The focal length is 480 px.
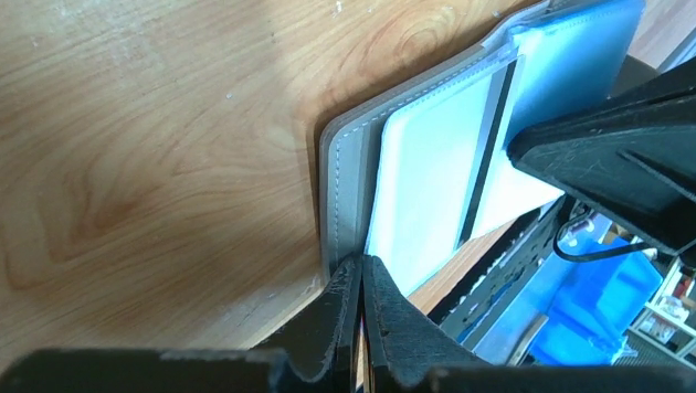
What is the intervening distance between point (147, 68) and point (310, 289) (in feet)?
0.291

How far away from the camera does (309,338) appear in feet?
0.270

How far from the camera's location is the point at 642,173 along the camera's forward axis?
173mm

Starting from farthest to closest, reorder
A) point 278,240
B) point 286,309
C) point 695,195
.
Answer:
1. point 695,195
2. point 286,309
3. point 278,240

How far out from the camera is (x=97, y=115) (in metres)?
0.071

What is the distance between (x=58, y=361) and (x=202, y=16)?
0.057m

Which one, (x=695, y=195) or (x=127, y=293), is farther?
(x=695, y=195)

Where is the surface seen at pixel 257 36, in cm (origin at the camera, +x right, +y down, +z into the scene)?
(-1.6, -2.8, 8.5)

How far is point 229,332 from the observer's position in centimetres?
12.5

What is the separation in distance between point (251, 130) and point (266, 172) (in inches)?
0.48

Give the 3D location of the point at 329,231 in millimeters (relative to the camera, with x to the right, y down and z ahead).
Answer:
(-5, 9, 127)

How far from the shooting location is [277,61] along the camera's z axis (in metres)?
0.091

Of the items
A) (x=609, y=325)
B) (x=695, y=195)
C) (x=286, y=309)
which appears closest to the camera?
(x=286, y=309)

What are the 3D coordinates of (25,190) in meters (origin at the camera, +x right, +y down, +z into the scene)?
(-0.046, -0.001, 0.069)

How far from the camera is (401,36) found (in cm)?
11.5

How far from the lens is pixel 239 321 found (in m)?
0.126

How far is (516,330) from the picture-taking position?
0.585m

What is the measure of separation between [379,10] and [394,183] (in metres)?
0.047

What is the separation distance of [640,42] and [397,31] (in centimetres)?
26.7

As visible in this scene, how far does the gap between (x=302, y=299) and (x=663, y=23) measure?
33.6cm

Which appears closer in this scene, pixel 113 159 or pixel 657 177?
pixel 113 159

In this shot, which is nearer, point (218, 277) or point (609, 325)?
point (218, 277)

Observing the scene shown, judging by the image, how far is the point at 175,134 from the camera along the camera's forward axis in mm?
83
